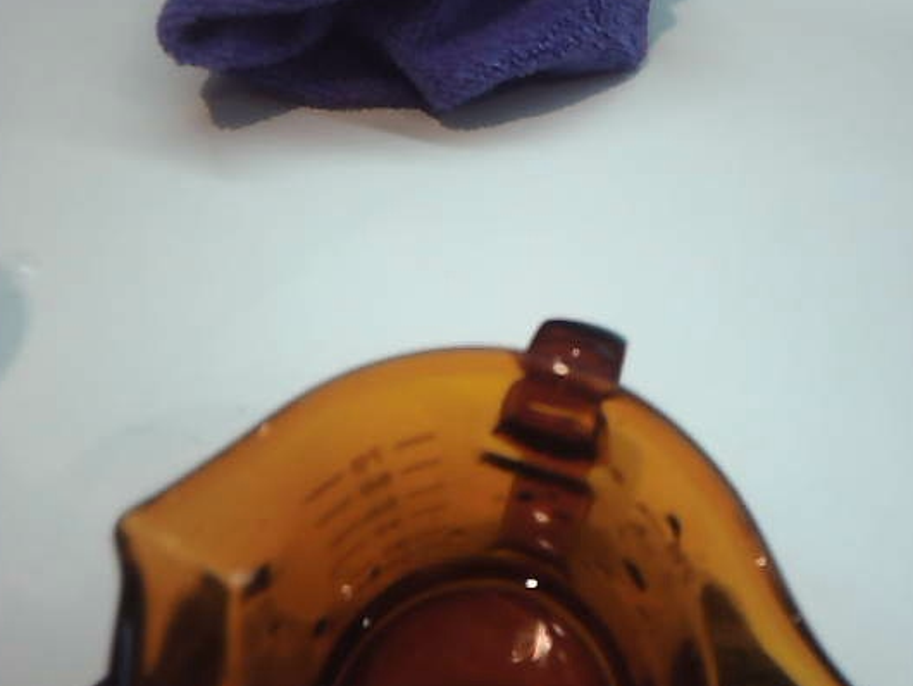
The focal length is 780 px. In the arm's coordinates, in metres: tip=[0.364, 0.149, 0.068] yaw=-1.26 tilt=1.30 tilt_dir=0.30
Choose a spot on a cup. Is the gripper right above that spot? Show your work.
Cup: pixel (476, 574)
Spot straight below the gripper: (465, 675)
Offset right in the image ≈ 0.000 m
Offset up in the image ≈ 0.015 m
Image right, in the arm's axes = (cos(yaw), sin(yaw)) = (cos(-1.26), sin(-1.26)) = (0.306, -0.952)
Image up, in the arm's axes = (-sin(yaw), cos(yaw)) = (0.952, 0.306)
Move = offset right × image right + offset up × image up = 0.000 × (0.306, -0.952) + 0.015 × (0.952, 0.306) = (0.014, 0.005) m
Goal = tip + move = (0.364, 0.149) + (0.014, 0.005) = (0.378, 0.154) m
Distance to move = √(0.014² + 0.005²) = 0.015 m
Lined up (within 0.02 m)? 0.015 < 0.02, so yes
